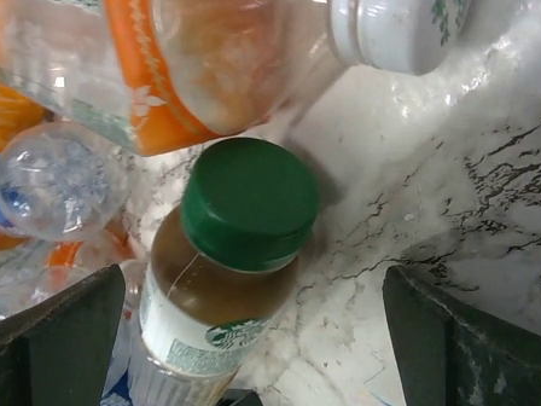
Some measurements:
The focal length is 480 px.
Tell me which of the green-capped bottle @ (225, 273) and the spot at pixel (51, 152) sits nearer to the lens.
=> The green-capped bottle @ (225, 273)
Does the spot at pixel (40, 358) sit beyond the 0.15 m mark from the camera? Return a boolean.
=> False
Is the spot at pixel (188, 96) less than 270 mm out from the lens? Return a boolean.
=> True
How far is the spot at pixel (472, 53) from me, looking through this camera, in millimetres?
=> 109 mm
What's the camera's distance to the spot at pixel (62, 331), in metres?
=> 0.106 m
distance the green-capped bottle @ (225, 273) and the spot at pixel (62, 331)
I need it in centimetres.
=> 5.1 cm
